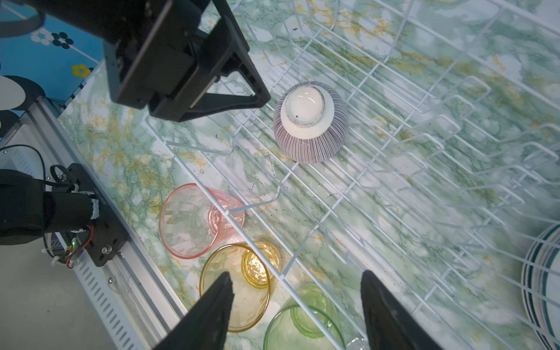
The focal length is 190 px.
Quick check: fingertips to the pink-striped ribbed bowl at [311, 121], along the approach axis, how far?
Around 175 mm
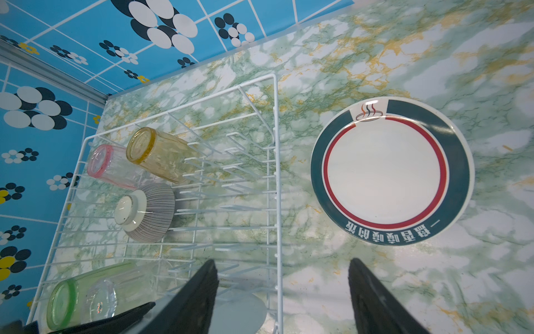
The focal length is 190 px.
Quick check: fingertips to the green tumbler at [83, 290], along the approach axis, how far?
Around 115 mm
